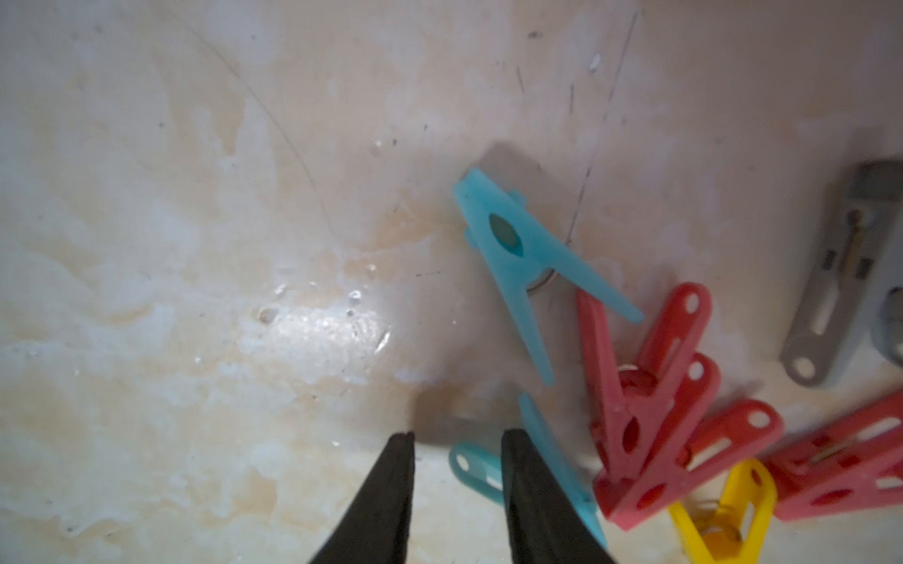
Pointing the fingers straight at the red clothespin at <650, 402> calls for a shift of 4.9 cm to the right and 2.1 cm up.
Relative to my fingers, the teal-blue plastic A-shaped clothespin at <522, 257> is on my right.
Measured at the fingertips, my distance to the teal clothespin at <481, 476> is 1.8 cm.
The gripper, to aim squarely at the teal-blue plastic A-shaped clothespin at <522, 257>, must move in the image up.
